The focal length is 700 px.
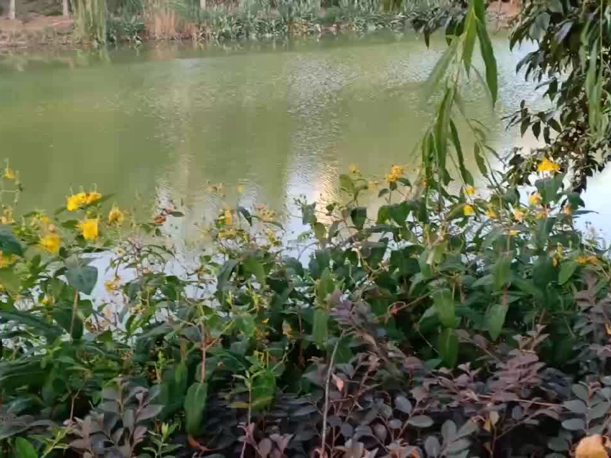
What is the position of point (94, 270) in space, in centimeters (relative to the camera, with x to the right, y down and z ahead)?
(-26, 5, 86)

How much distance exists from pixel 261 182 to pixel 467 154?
1.21m

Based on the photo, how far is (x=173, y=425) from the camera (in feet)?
2.47

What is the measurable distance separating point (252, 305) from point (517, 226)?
40cm

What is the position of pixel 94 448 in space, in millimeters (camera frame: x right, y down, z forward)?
(-210, 218, 695)

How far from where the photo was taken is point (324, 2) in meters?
11.6

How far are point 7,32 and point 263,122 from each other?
9045mm

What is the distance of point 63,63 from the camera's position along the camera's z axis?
357 inches

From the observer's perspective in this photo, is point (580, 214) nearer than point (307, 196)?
Yes

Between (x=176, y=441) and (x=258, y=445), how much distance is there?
0.12 metres

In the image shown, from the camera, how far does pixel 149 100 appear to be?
5945 millimetres

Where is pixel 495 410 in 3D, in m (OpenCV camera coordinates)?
(0.19, 0.18, 0.68)

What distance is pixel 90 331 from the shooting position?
114 centimetres

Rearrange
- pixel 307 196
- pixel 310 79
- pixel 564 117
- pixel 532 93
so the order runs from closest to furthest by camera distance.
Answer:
pixel 564 117
pixel 307 196
pixel 532 93
pixel 310 79

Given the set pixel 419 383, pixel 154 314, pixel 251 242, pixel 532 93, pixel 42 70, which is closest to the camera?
pixel 419 383

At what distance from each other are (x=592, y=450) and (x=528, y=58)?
1.18 metres

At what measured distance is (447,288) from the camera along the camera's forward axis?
37.3 inches

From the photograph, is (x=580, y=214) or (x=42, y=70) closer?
(x=580, y=214)

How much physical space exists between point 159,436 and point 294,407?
16cm

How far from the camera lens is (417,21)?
1697mm

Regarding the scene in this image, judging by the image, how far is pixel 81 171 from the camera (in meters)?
3.89

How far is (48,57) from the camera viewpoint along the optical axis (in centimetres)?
986
